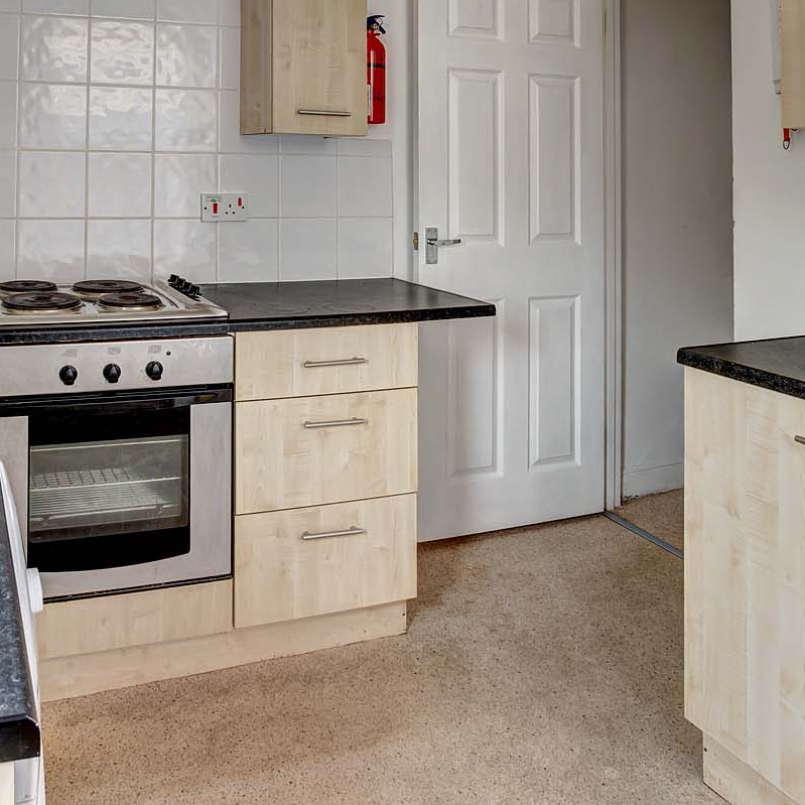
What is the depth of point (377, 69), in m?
3.08
